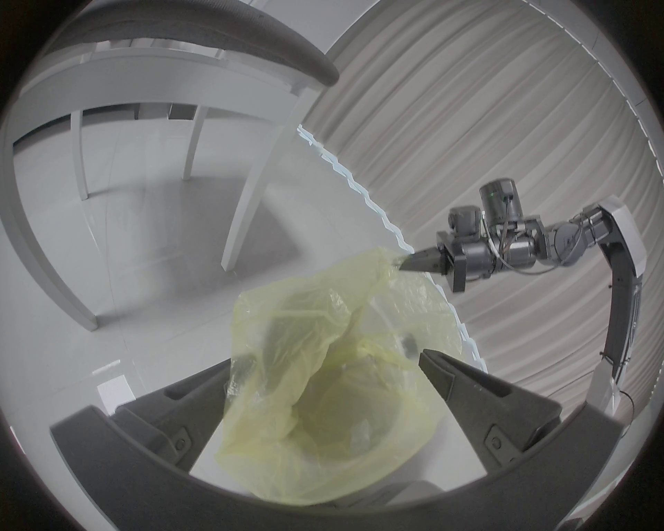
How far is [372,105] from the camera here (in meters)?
1.14

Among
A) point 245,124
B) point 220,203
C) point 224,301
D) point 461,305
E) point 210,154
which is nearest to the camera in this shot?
point 224,301

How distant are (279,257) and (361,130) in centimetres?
136.0

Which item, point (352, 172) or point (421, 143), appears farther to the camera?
point (352, 172)

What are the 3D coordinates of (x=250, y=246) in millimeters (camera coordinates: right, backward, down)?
(-237, -490, -58)

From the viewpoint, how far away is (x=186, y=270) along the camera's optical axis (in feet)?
1.11

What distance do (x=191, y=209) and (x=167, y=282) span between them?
0.24 meters

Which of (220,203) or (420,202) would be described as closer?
(220,203)

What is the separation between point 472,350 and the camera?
1174 millimetres

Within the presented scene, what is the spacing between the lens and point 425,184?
3.679 ft

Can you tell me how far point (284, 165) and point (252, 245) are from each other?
0.64 m

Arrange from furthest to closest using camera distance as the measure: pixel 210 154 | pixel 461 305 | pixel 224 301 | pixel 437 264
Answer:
pixel 461 305
pixel 210 154
pixel 224 301
pixel 437 264

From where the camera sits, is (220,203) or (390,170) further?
(390,170)

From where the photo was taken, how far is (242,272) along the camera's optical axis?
16.97 inches

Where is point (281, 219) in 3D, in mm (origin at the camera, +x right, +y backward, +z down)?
(-188, -637, -175)

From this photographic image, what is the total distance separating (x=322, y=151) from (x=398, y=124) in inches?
27.76

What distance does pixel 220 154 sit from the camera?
623 millimetres

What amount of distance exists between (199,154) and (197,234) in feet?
1.44

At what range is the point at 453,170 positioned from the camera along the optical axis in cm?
97.4

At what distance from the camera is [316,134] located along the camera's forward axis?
144.9 centimetres

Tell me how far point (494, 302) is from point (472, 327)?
0.881ft

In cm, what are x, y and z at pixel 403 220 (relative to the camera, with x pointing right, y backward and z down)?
(54.3, -130.3, -35.7)

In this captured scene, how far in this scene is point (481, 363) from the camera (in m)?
1.14
